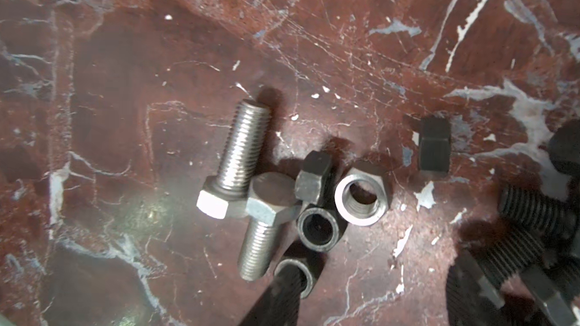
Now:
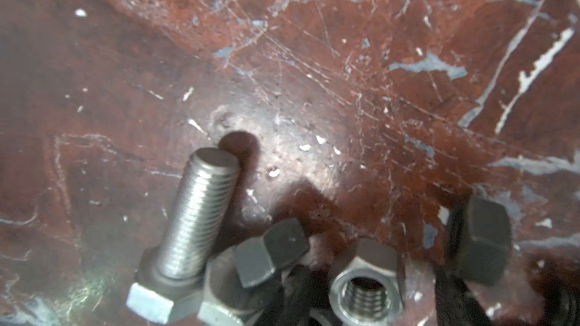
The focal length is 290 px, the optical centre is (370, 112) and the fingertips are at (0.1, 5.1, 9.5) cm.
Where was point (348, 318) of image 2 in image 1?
[350, 216]
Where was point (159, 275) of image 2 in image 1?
[217, 187]
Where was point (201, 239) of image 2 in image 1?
[248, 161]
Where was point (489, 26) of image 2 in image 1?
out of view
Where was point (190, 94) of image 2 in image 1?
[238, 65]
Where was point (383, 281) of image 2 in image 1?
[372, 185]
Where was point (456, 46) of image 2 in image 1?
[412, 13]
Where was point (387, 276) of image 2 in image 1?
[375, 179]
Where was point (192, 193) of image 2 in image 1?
[241, 126]
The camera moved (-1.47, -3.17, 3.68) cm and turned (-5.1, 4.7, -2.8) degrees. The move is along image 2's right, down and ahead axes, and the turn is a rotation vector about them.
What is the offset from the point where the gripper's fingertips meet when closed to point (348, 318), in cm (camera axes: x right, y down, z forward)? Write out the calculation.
Match in image 1: (350, 216)
Lens distortion: small
Corrected for the turn = (350, 216) rotated by (5.1, -4.7, 2.8) degrees = (322, 187)
Parallax in y = 187 - 318 = -131 px
Pixels from centre = 187 - 112 = 75 px
Depth = (focal length * move down - pixels from centre * move ahead) / parallax = (290 * (-3.17) - 75 * 3.68) / (-131) = (-919.3 - 276) / (-131) = -1195.3 / (-131) = 9.1 cm
Right of the camera ~ -0.7 cm
Down from the camera ~ 6.1 cm
Offset = (right, down, depth) - fingertips = (-0.7, 6.1, 9.1) - (0.1, 5.1, 9.5) = (-0.8, 1.0, -0.4) cm
Between the fingers? yes
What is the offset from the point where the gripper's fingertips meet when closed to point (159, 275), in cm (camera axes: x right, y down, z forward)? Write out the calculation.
Match in image 1: (217, 187)
Lens distortion: small
Corrected for the turn = (217, 187) rotated by (5.1, -4.7, 2.8) degrees = (185, 155)
Parallax in y = 155 - 275 = -120 px
Pixels from centre = 155 - 112 = 43 px
Depth = (focal length * move down - pixels from centre * move ahead) / parallax = (290 * (-3.17) - 43 * 3.68) / (-120) = (-919.3 - 158.24) / (-120) = -1077.54 / (-120) = 9.0 cm
Right of the camera ~ -6.6 cm
Down from the camera ~ 4.7 cm
Offset = (right, down, depth) - fingertips = (-6.6, 4.7, 9.0) - (0.1, 5.1, 9.5) = (-6.7, -0.4, -0.5) cm
Between the fingers? no
